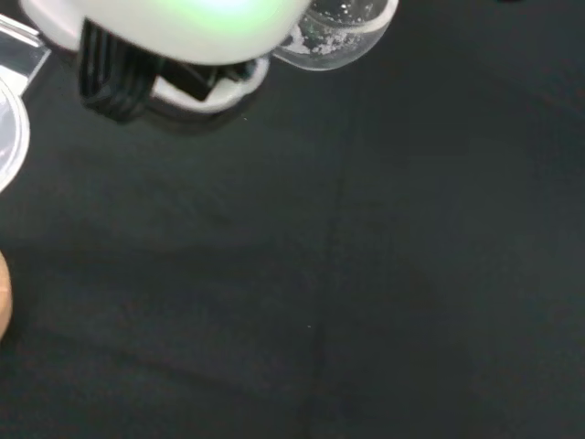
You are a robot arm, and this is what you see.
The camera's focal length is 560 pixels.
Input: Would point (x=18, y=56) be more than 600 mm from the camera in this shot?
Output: nope
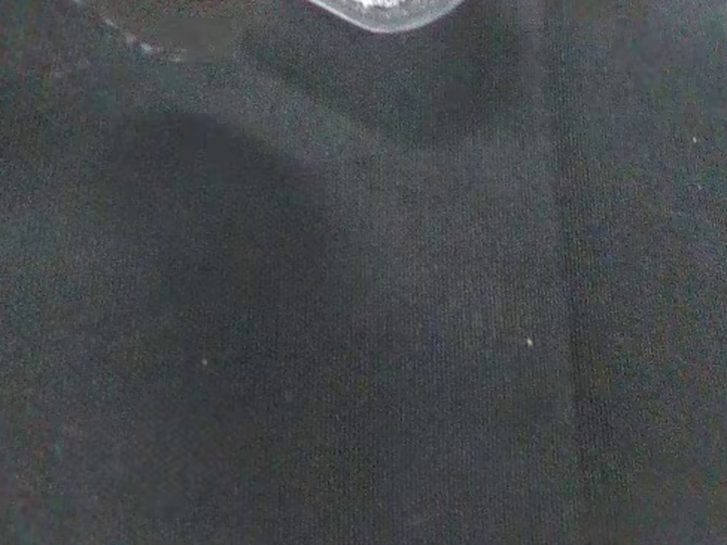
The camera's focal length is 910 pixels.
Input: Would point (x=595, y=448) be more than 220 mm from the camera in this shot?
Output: nope
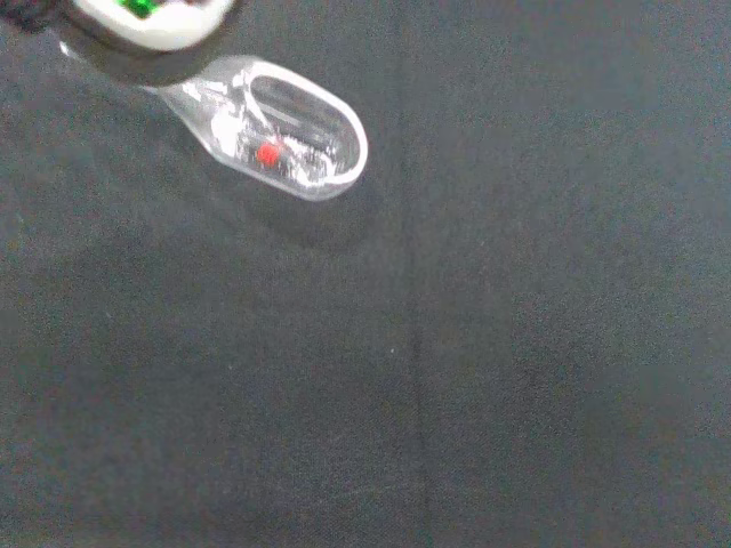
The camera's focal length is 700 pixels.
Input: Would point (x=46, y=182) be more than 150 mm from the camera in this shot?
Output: yep
